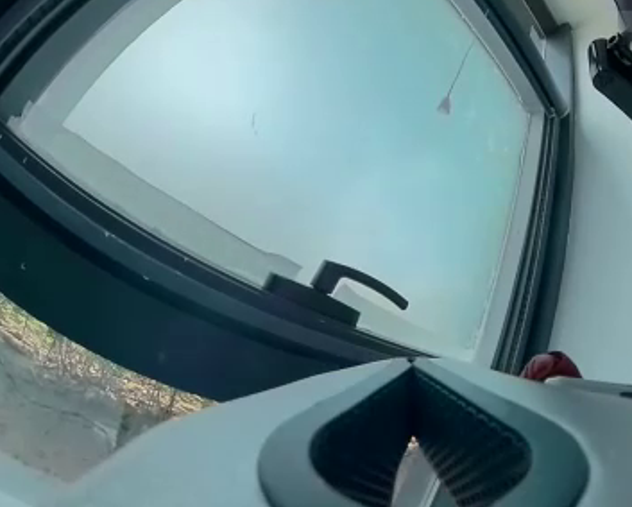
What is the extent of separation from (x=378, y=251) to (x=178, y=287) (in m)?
0.257

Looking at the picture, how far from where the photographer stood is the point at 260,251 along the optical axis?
320 mm

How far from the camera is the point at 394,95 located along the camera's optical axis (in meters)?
0.386

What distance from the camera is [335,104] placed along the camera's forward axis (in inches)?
13.73

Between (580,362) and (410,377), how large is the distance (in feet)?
1.743

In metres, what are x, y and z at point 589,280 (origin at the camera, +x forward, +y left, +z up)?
(0.370, -0.545, -0.071)

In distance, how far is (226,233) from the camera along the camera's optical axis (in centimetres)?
30.7

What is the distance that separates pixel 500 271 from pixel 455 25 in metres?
0.595

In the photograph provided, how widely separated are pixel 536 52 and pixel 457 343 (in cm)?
74.2

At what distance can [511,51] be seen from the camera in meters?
0.439

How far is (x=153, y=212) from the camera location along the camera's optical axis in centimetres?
27.9

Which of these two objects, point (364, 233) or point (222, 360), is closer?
point (222, 360)

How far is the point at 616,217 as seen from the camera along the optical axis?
13.66 inches

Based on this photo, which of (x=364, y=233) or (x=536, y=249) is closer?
(x=364, y=233)

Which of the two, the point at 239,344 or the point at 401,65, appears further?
the point at 401,65

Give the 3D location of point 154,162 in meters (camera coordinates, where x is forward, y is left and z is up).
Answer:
(0.277, 0.174, 0.091)

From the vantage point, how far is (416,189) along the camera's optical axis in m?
0.405

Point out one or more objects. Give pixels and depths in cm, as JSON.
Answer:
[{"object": "cloth", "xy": [552, 362], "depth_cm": 15.7}]
